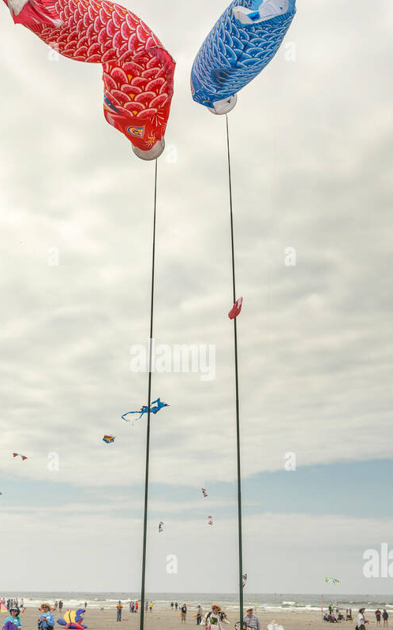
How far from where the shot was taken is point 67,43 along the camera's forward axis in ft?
25.8

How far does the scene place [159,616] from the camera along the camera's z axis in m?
54.6

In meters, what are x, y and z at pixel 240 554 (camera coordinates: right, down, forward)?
(0.45, 2.47, 7.20)

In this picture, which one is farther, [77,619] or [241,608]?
[77,619]

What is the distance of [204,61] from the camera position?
8.28m

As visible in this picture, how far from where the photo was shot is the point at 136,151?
27.8ft

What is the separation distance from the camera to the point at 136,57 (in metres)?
7.81

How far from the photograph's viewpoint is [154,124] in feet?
26.6

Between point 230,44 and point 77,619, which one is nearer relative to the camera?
point 230,44

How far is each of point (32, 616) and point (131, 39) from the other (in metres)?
54.2

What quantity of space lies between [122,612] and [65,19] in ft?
211

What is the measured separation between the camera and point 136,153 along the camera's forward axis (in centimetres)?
848

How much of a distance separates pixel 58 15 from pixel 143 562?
226 inches

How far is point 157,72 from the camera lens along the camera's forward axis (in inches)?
312

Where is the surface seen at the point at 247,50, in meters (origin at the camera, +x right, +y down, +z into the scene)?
(0.52, -2.71, 7.84)

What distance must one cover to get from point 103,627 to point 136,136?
38.8 meters

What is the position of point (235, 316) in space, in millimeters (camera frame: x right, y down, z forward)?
(398, 27, 7473)

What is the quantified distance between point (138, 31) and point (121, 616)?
175ft

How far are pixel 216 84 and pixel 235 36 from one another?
644 mm

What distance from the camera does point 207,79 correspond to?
8.33m
